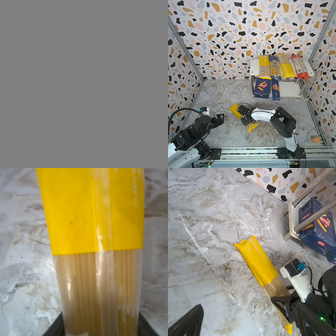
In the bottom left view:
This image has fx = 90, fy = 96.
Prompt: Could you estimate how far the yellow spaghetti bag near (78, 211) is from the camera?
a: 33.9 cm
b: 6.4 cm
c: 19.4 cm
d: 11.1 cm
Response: b: 6.4 cm

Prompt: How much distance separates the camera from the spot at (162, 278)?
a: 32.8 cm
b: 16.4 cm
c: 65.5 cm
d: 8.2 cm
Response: d: 8.2 cm

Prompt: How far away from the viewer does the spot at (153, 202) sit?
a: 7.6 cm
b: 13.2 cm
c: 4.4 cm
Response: a: 7.6 cm

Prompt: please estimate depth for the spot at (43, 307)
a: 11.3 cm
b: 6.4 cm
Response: a: 11.3 cm

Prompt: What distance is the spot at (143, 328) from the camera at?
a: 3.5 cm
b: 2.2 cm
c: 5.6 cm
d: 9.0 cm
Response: c: 5.6 cm

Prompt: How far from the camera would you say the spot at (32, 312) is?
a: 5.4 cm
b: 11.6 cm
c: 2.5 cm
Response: b: 11.6 cm

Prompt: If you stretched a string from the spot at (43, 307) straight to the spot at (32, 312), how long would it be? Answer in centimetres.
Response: 1.4 cm

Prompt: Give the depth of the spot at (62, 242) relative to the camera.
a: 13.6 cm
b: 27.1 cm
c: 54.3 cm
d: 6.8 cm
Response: d: 6.8 cm

